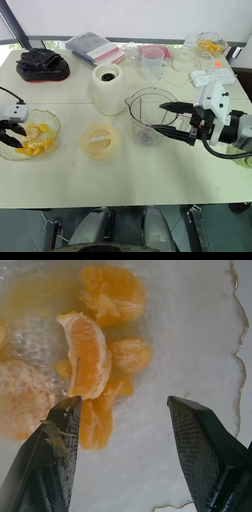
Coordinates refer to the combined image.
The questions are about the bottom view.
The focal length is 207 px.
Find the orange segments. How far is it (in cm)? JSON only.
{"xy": [89, 357], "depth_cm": 12.3}
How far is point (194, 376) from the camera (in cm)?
16.9
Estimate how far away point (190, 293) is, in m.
0.15
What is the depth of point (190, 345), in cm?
15.9
